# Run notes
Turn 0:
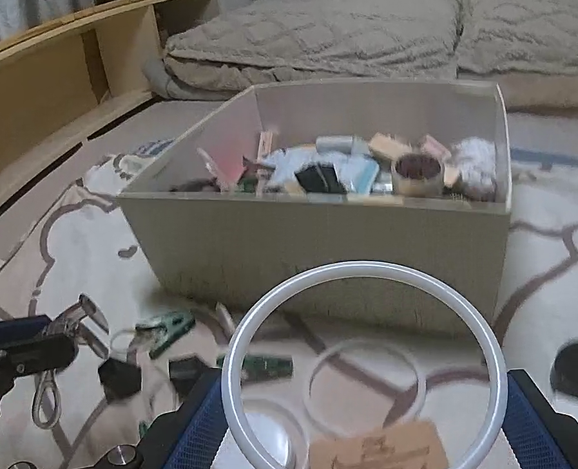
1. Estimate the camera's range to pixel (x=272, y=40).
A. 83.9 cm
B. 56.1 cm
A.
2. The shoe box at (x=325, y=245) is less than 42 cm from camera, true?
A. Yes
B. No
A.
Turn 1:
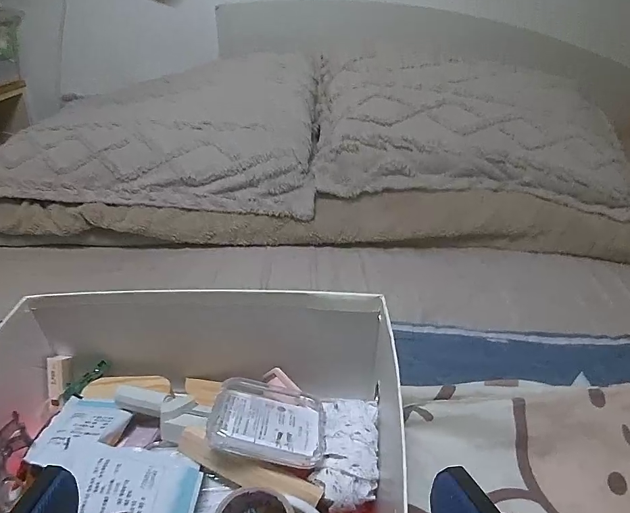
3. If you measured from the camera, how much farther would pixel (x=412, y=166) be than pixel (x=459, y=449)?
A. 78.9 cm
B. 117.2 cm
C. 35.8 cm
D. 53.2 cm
C.
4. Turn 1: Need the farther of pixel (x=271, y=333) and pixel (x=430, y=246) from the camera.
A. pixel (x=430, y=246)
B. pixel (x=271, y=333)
A.
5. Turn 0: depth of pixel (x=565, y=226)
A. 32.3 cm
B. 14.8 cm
A.
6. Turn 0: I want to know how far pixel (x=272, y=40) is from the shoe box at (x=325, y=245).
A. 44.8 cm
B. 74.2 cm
B.
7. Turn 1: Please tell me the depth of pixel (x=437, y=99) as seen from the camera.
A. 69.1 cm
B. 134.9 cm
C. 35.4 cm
A.
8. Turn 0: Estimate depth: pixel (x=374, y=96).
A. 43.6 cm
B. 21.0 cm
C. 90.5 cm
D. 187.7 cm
A.
